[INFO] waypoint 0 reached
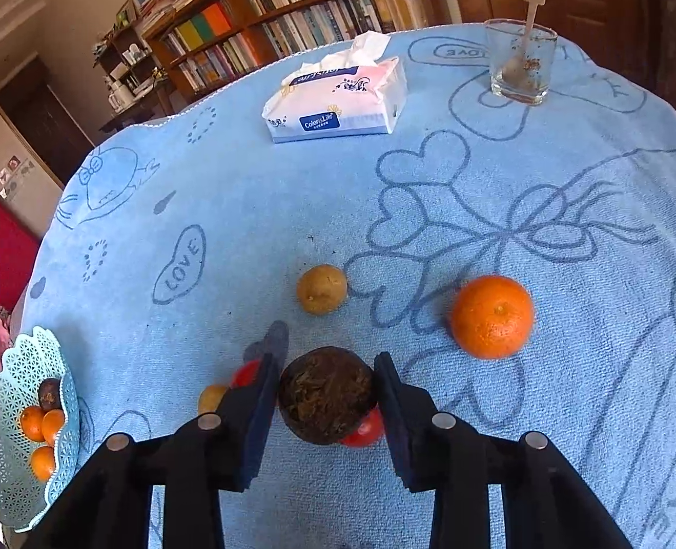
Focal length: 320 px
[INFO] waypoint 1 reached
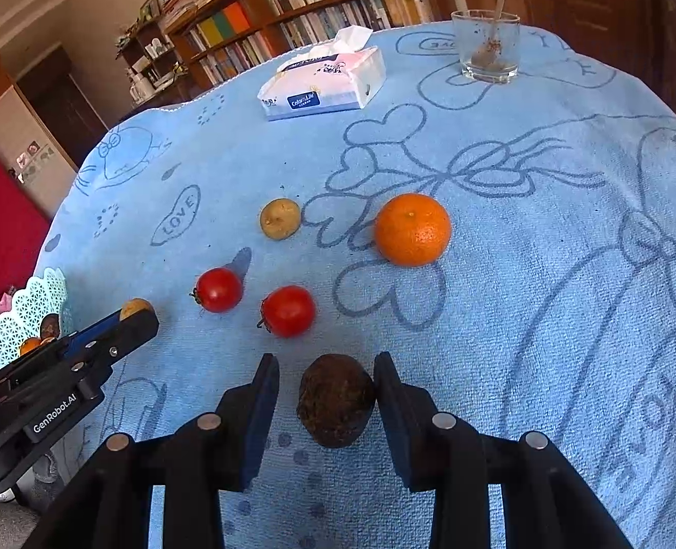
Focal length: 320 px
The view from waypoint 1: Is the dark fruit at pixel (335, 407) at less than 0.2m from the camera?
Yes
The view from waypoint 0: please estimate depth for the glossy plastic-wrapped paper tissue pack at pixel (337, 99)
I'd say 0.241m.
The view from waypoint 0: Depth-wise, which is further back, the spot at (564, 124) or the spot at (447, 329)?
The spot at (564, 124), by depth.
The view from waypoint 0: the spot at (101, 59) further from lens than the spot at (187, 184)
Yes
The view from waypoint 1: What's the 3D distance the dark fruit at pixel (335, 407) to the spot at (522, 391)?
~0.081m
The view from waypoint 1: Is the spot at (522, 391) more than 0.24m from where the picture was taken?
No
